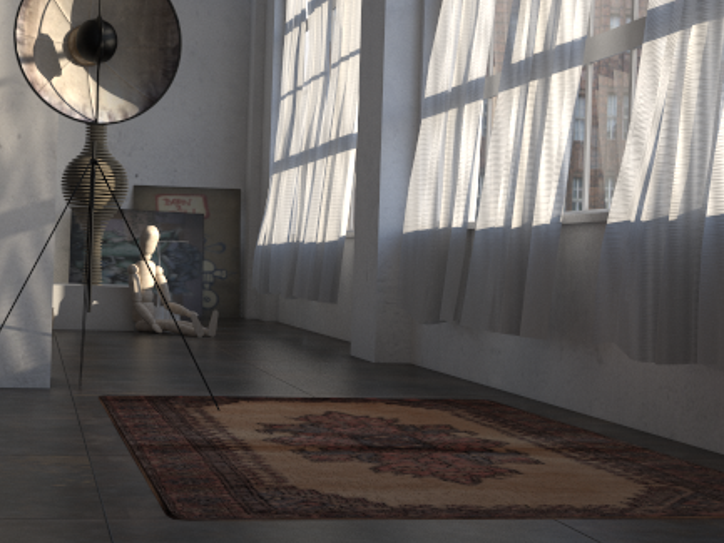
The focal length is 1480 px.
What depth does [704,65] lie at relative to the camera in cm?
504

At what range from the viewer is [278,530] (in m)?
3.41

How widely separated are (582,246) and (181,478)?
287 cm

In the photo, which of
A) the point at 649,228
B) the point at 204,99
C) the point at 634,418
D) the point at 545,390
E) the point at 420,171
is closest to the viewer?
the point at 649,228

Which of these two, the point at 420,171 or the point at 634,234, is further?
the point at 420,171

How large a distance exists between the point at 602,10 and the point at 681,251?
1.97 metres

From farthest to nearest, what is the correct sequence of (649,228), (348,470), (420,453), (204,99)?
1. (204,99)
2. (649,228)
3. (420,453)
4. (348,470)

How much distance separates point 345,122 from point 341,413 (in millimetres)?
5396

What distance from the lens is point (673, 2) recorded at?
5502 mm

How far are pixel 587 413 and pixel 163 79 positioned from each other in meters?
2.34

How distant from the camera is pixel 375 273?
9328 millimetres

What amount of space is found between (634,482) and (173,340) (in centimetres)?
712

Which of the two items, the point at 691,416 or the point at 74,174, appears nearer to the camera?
the point at 691,416

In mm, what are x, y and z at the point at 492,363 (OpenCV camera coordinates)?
(673, 476, 7694)

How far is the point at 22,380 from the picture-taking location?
6.78 metres

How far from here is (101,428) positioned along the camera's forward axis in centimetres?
529

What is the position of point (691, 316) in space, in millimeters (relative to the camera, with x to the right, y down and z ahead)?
(1105, 152, 5014)

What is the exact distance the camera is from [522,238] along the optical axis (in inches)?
263

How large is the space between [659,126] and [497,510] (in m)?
2.08

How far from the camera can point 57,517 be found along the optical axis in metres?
3.48

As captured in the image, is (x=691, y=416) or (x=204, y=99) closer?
(x=691, y=416)

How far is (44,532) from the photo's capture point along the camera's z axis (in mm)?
3282

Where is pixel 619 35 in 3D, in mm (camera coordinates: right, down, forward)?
(1108, -1018, 6431)
